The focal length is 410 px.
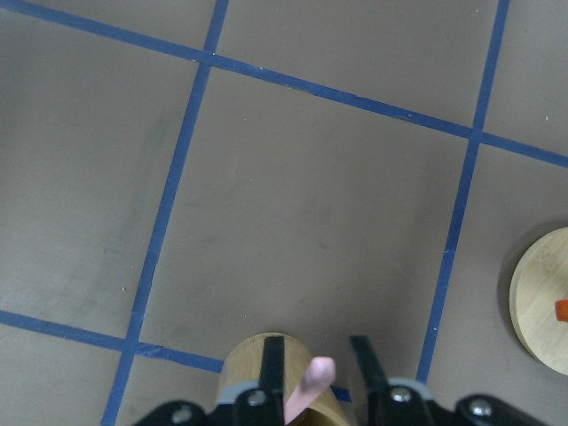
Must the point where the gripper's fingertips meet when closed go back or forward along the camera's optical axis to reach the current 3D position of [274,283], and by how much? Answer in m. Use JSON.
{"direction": "forward", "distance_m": 0.175}

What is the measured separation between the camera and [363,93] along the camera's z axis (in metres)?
0.35

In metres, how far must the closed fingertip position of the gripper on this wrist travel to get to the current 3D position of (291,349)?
0.15

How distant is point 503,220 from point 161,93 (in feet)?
1.00

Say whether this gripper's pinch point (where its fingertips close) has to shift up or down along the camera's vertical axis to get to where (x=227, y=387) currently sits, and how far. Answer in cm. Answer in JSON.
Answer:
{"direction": "down", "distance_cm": 5.3}

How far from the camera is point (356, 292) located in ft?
1.12

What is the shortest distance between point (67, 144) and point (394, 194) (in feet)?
0.88

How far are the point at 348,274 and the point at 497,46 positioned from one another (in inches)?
9.32

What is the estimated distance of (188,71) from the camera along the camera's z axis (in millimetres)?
334

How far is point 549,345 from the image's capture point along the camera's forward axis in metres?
0.34

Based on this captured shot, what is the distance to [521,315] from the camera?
13.40 inches

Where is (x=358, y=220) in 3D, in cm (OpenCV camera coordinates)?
(6.0, 0.6, 34.3)

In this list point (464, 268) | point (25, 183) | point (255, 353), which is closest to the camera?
point (255, 353)

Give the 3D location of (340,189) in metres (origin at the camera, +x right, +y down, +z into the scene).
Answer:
(0.045, -0.020, 0.342)

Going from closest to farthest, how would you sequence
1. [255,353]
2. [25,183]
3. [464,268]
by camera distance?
[255,353] → [25,183] → [464,268]

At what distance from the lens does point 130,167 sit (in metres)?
0.33

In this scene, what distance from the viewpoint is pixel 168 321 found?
32.7cm

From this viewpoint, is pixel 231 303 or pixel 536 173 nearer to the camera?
pixel 231 303

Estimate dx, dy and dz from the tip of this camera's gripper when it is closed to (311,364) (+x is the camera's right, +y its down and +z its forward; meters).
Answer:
(0.000, 0.009, 0.021)

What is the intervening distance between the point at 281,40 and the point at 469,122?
174 millimetres

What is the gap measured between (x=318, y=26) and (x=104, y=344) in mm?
310

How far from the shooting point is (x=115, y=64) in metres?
0.33

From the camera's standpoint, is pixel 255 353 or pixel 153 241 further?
pixel 153 241

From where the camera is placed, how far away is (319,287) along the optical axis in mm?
338

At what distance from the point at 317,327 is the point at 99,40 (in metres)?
0.29

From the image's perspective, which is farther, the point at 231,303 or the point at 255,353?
the point at 231,303

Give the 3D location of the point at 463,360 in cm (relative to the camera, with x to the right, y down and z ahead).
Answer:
(15.0, 12.5, 34.7)
